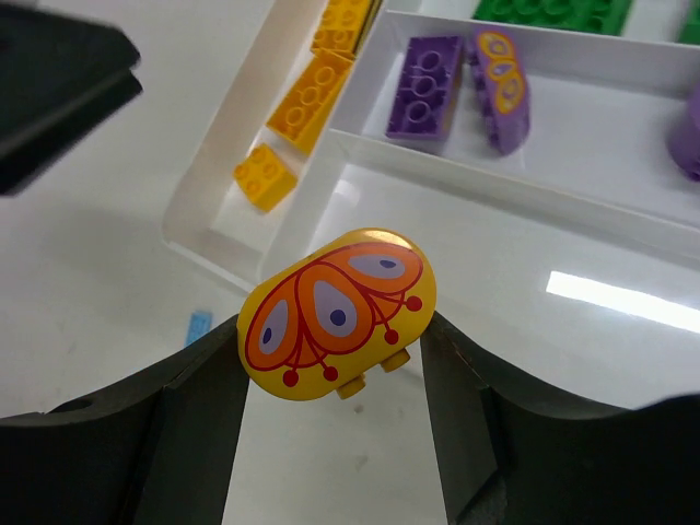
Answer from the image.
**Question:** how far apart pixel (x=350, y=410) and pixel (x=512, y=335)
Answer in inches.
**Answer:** 3.9 inches

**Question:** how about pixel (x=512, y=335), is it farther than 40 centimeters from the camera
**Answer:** no

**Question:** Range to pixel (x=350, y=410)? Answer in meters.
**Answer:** 0.245 meters

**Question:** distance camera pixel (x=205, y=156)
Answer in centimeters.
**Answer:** 28.4 centimeters

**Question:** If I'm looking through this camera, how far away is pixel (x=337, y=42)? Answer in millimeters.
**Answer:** 277 millimeters

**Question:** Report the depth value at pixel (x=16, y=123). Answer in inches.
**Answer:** 5.2 inches

